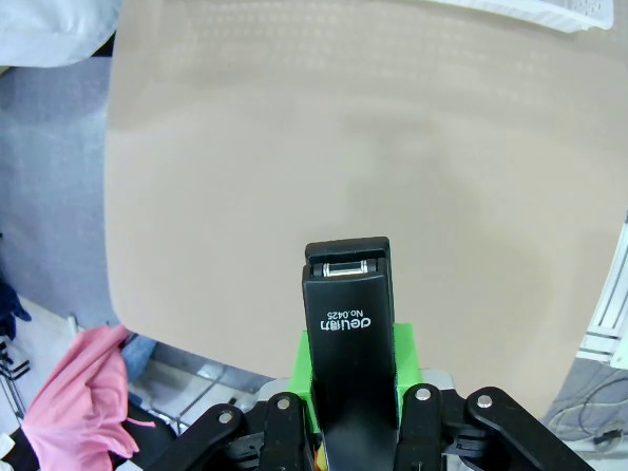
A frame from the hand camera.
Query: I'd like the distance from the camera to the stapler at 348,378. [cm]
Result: Depth: 12.0cm.
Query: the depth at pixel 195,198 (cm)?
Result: Somewhere near 41.1cm.
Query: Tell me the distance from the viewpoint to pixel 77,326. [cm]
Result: About 188.2cm from the camera.
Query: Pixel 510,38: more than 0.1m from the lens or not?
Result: yes
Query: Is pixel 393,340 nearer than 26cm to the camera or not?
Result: yes
